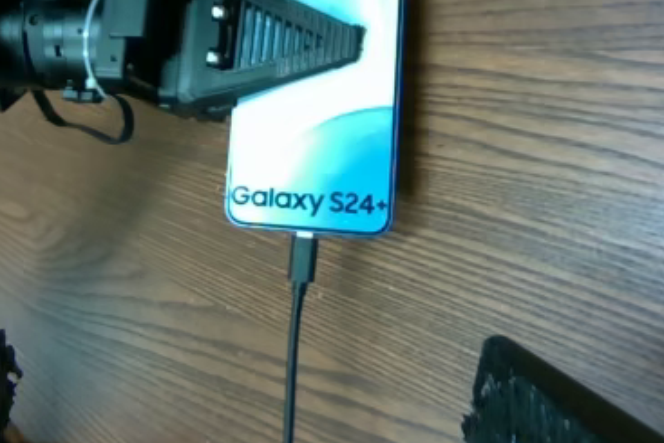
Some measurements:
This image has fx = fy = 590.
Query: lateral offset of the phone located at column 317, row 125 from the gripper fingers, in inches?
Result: Right by 1.1in.
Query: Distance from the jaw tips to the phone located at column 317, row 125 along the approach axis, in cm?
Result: About 16.9cm.
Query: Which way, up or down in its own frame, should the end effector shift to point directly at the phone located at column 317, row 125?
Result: Down.
